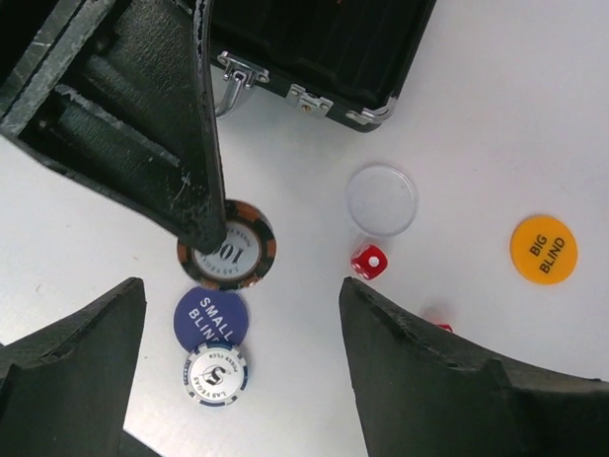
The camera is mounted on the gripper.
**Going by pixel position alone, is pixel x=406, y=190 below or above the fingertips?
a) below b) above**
b)

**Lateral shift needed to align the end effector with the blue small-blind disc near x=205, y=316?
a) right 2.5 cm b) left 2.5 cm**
b)

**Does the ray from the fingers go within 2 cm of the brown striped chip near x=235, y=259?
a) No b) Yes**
b)

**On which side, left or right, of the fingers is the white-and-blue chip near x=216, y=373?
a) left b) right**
a)

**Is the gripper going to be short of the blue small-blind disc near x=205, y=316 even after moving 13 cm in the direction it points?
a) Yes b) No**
b)

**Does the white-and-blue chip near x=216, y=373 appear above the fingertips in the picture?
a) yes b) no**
b)

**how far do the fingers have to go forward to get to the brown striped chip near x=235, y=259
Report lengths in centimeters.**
1.8 cm.

